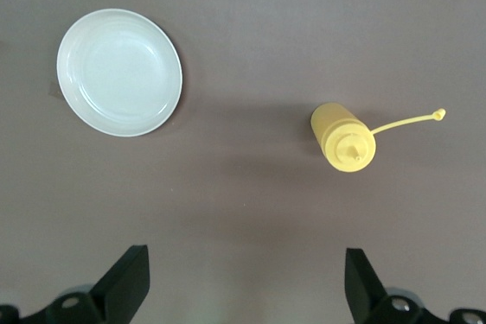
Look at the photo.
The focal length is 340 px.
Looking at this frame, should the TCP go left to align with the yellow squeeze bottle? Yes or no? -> no
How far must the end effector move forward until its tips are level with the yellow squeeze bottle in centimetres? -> 23.6
